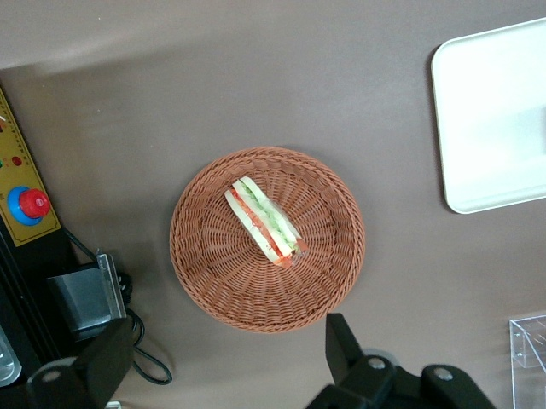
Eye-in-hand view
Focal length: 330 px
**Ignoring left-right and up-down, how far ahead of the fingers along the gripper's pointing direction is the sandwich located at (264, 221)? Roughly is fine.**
The along-axis distance from the fingertips to the sandwich located at (264, 221) works out to 29 cm.

